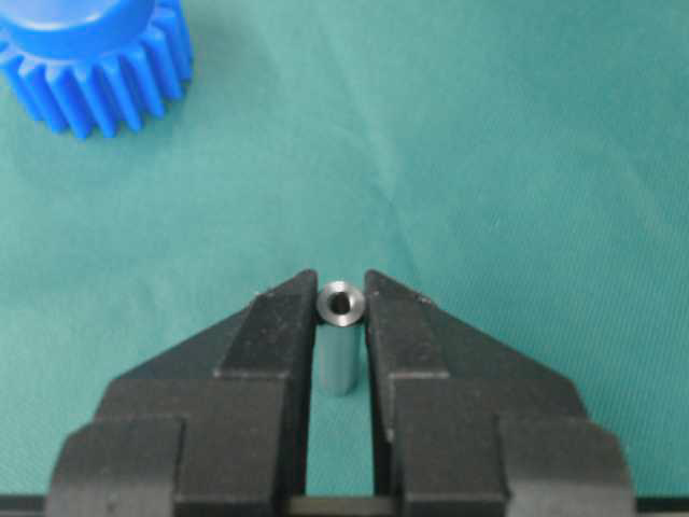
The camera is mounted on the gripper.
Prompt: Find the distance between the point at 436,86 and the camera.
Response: Close to 25.5 centimetres.

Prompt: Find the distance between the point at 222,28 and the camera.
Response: Close to 26.7 centimetres.

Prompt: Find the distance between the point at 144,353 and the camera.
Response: Close to 20.8 centimetres.

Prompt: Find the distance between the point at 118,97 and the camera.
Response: Close to 22.9 centimetres.

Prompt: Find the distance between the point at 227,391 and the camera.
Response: Close to 9.0 centimetres.

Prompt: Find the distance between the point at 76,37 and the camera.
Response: Close to 21.1 centimetres.

